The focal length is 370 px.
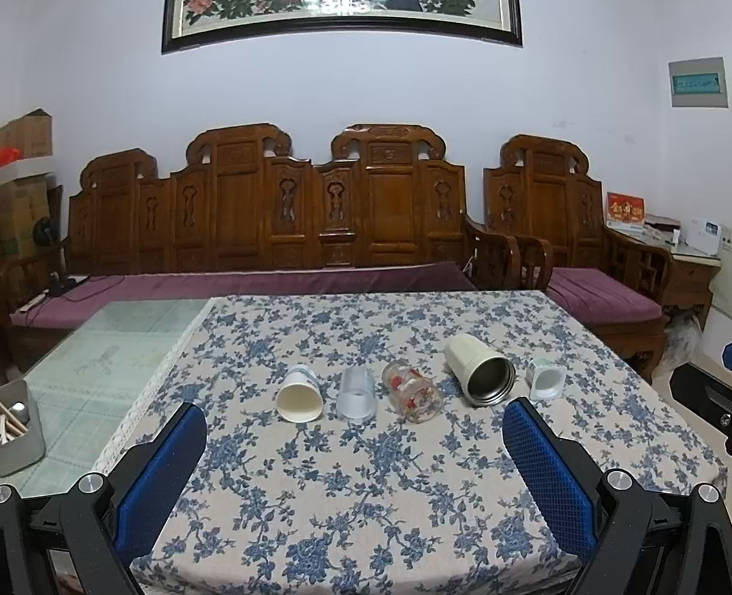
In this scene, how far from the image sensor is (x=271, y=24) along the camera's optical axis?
1.369 metres

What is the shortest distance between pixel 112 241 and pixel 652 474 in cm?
219.7

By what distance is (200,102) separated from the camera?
148.8 centimetres

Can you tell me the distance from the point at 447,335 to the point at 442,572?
55.2 cm

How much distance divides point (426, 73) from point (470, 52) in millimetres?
263

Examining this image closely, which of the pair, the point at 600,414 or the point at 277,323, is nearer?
the point at 600,414

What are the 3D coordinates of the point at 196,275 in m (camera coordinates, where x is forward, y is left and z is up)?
(1.564, 0.770, 0.100)

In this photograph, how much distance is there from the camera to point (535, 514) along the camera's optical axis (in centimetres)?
36.3

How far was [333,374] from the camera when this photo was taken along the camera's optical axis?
664mm

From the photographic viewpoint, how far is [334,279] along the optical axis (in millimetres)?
1493

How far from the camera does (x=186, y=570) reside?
0.930ft

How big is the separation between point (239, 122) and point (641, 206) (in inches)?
85.46

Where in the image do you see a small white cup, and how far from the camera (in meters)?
(547, 379), 0.572 meters

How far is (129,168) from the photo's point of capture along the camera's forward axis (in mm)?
1532

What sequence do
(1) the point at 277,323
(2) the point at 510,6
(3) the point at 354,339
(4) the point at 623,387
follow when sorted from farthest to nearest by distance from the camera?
(2) the point at 510,6 → (1) the point at 277,323 → (3) the point at 354,339 → (4) the point at 623,387

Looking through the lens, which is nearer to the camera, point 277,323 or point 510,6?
point 277,323

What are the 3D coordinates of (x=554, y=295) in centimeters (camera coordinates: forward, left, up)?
(124.5, -70.0, 1.0)

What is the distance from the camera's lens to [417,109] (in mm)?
1557
